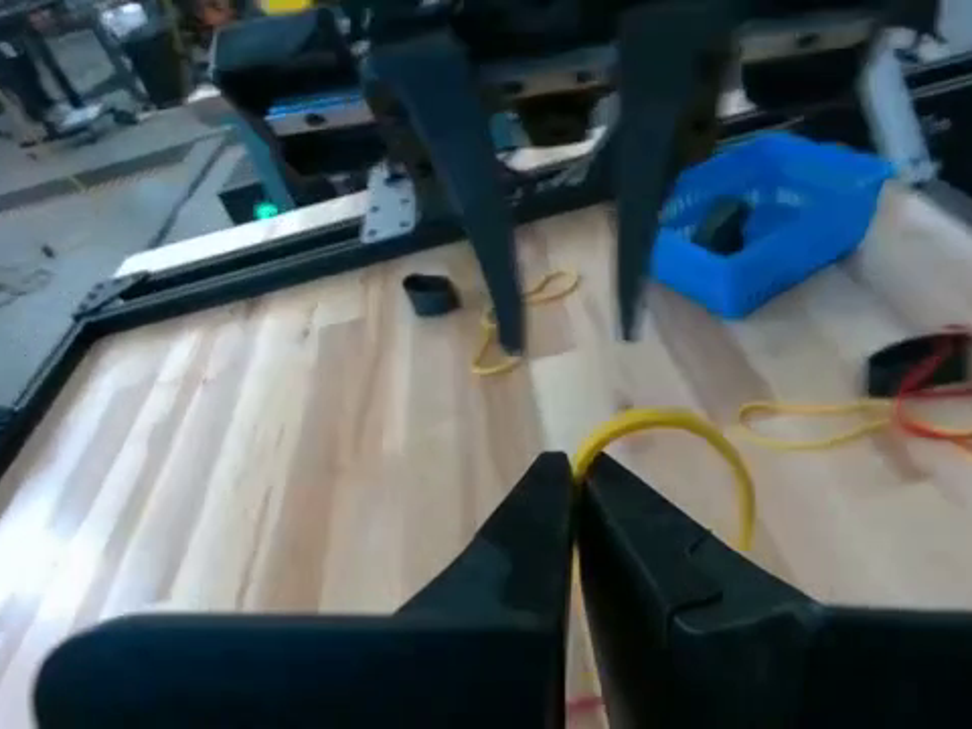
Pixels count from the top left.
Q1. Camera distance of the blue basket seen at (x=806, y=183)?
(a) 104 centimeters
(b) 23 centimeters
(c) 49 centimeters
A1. (c) 49 centimeters

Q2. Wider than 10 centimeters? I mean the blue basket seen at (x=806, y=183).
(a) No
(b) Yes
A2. (b) Yes

